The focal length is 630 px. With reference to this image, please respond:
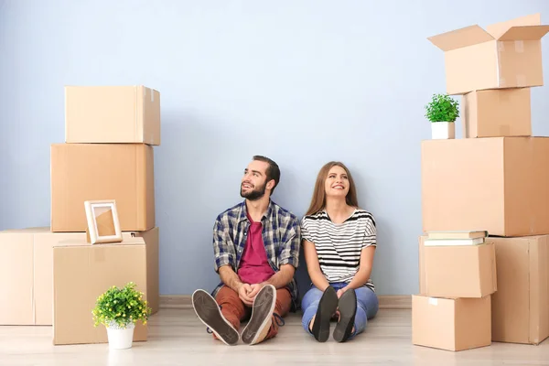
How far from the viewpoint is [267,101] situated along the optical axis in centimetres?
356

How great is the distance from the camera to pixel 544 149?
2.80 m

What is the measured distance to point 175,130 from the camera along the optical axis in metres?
3.58

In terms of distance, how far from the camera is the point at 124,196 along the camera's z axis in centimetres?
312

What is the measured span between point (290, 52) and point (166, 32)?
0.70 meters

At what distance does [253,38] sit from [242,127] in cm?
50

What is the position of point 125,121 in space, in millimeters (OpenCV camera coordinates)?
(-722, -300, 3078)

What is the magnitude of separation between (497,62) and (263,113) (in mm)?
1341

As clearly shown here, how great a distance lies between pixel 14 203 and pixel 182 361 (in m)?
1.72

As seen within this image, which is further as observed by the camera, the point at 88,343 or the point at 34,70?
the point at 34,70

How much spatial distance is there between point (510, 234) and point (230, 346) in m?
1.27

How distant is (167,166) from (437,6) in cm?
175

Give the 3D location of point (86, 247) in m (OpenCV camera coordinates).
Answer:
(-0.79, 0.27, 2.67)

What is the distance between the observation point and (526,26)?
8.53 ft

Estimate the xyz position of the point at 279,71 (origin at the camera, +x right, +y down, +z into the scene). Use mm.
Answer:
(28, -623, 3553)

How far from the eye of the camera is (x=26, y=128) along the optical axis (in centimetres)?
358

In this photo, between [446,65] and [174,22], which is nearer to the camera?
[446,65]

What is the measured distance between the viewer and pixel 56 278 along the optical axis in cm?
263

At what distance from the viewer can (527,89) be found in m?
2.77

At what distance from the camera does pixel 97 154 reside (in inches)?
121
